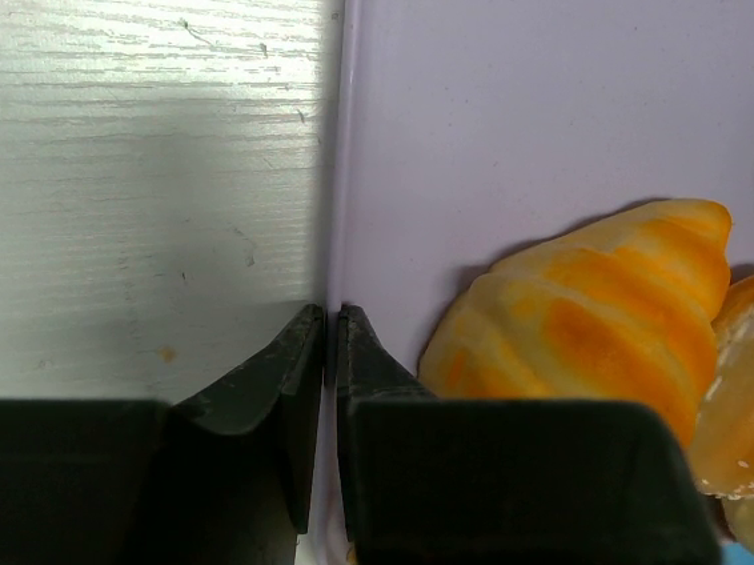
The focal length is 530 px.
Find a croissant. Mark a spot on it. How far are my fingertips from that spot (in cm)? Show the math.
Where the fingertips would meet: pixel (330, 317), depth ~ 14.9 cm
Croissant: pixel (601, 312), depth ~ 12.4 cm
Forward = object depth - fingertip depth = 12.4 - 14.9 = -2.5 cm
Right of the fingertips ~ 6.5 cm
Down from the fingertips ~ -0.4 cm
Distance = sqrt(forward**2 + right**2 + down**2) = sqrt((-2.5)**2 + 6.5**2 + (-0.4)**2) = 7.0 cm
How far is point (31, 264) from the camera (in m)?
0.125
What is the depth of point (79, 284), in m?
0.130
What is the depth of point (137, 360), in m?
0.139
